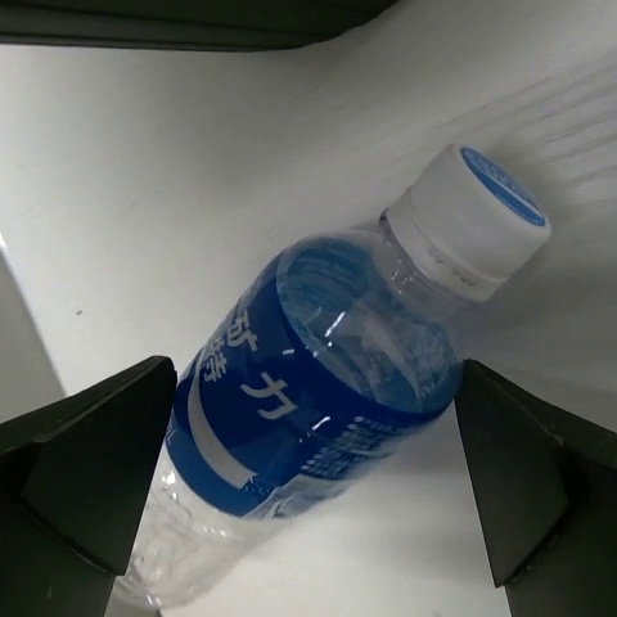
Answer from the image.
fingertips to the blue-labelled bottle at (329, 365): 4.3 cm
